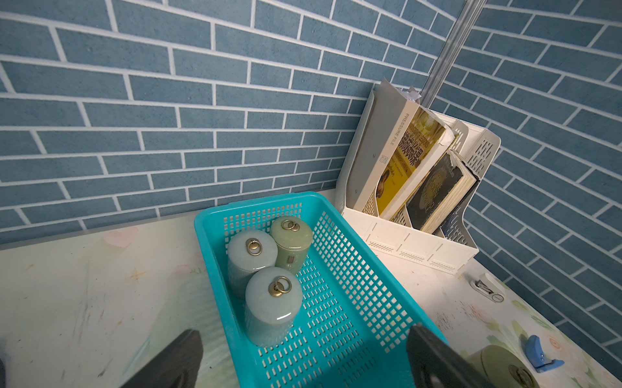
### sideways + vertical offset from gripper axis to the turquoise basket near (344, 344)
Shift 6.8 centimetres to the right and 27.0 centimetres down.

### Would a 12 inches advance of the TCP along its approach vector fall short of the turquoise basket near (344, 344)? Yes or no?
no

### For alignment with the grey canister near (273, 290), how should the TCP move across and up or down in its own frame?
In the gripper frame, pointing the fingers straight at the grey canister near (273, 290) calls for a shift of 4.2 centimetres to the left and 14.2 centimetres down.

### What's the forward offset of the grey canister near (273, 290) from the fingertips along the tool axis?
Roughly 15.7 centimetres.

